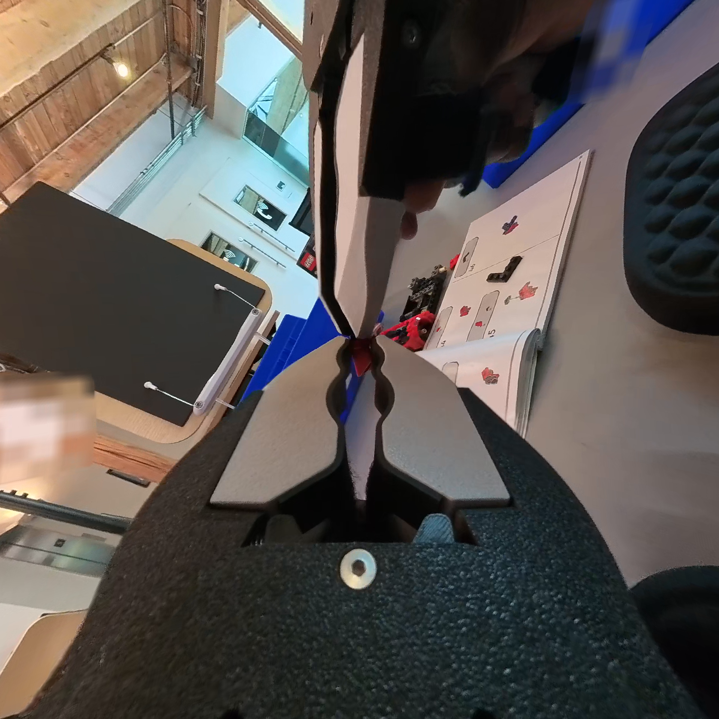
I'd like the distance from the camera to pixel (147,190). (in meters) Approximately 4.294 meters.
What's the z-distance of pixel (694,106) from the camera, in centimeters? The depth is 17.0 centimeters.
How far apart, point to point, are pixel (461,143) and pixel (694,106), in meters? roughly 0.189 meters
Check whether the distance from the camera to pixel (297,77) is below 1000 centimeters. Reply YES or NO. YES.
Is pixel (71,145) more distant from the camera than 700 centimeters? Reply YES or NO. NO.
